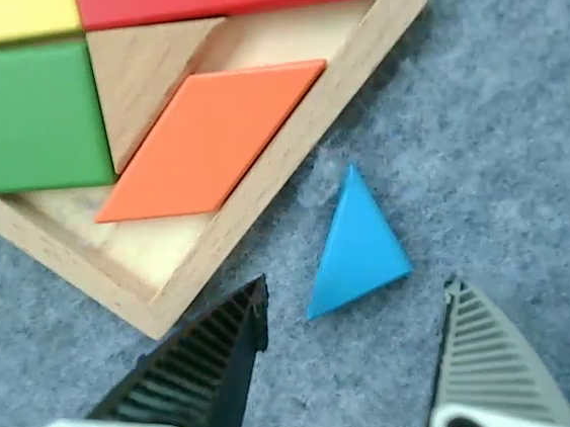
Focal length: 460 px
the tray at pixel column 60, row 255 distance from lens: 13.2 centimetres
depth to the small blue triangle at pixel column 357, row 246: 12.6 centimetres
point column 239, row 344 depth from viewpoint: 10.4 centimetres
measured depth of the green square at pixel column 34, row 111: 12.1 centimetres
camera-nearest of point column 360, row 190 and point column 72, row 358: Point column 360, row 190
